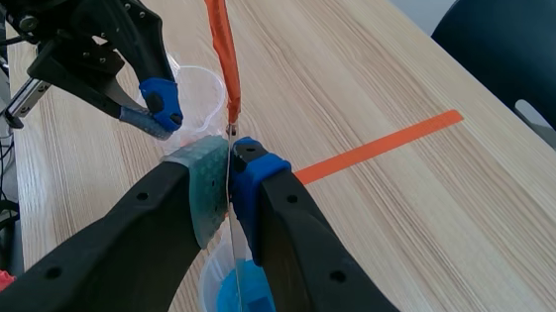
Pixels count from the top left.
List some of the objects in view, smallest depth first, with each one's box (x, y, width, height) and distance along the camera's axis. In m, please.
- orange tape strip: [294, 110, 170, 75], 0.452 m
- clear plastic cup: [162, 54, 64, 101], 0.463 m

